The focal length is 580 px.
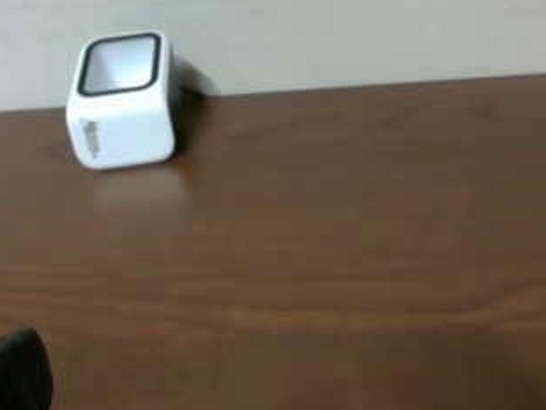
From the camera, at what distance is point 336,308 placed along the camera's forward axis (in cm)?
33.3

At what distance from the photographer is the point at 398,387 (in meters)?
0.281

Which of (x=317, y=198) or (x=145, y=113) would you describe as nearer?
(x=317, y=198)

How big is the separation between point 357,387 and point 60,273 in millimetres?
224

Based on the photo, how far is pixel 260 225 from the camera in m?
0.413

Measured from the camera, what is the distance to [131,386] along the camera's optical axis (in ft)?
1.025

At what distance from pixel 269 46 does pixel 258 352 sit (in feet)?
1.205

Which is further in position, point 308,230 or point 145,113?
point 145,113

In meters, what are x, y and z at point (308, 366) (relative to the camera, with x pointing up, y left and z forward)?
(-0.083, -0.019, 0.302)

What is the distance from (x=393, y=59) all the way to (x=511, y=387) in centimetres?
39.0

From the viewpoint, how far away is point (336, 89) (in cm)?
59.3

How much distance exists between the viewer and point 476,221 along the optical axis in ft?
1.234

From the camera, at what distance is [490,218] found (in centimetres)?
37.7

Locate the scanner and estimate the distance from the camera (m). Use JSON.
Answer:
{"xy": [122, 101], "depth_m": 0.485}

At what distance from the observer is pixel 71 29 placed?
614mm

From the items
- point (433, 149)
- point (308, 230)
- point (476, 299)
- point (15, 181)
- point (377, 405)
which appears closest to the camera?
point (377, 405)

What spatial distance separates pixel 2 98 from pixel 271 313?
0.492 metres

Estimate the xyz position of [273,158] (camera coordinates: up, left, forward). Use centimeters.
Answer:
(4.1, -0.1, 49.3)
